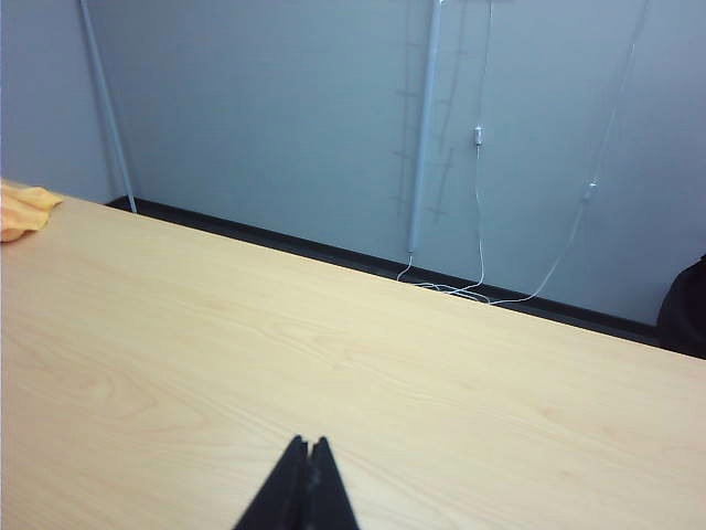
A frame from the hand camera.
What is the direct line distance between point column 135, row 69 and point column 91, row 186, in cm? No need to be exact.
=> Best guess: 69 cm.
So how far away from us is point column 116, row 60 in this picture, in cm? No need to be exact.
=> 251 cm from the camera.
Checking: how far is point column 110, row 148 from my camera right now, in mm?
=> 2784 mm from the camera.
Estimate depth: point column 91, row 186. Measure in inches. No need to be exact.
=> Approximately 108 in.
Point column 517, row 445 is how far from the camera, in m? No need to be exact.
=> Close to 0.56 m.
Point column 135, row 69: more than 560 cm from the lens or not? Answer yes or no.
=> No
